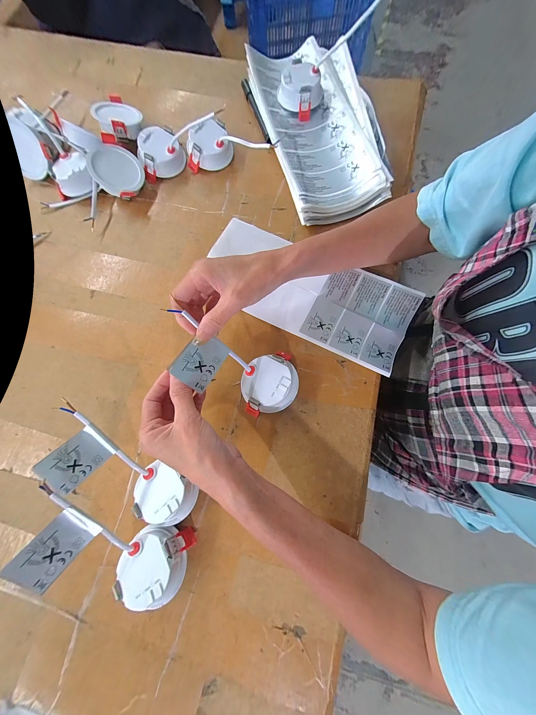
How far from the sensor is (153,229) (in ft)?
1.170

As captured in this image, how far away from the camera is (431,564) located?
90.0cm

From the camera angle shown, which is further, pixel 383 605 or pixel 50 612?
pixel 50 612

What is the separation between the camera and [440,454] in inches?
10.01

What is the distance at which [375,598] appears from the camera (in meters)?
0.192

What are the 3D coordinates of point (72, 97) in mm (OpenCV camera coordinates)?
(-346, -460, 407)

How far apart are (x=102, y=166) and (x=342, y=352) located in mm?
442

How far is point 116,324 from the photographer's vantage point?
1.063 ft

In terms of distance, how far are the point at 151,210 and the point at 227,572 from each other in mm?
507

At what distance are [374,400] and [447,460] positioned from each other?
9.0cm

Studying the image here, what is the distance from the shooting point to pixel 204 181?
37.4 cm

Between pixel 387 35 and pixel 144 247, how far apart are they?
2632mm

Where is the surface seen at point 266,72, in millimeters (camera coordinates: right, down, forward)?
(-3, -476, 384)

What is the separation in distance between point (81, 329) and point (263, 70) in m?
0.512

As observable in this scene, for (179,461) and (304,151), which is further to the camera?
(304,151)

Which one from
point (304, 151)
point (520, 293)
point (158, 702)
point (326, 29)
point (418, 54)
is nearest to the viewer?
point (520, 293)

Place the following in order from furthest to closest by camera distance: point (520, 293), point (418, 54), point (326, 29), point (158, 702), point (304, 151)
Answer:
point (418, 54) → point (326, 29) → point (304, 151) → point (158, 702) → point (520, 293)

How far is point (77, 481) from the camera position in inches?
8.85

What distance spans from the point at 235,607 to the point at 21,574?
0.200m

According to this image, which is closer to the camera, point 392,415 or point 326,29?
point 392,415

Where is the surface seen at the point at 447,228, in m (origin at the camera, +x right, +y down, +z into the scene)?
(0.203, -0.145, 0.259)

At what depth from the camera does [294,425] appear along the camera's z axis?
287 mm

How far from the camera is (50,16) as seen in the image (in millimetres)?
738
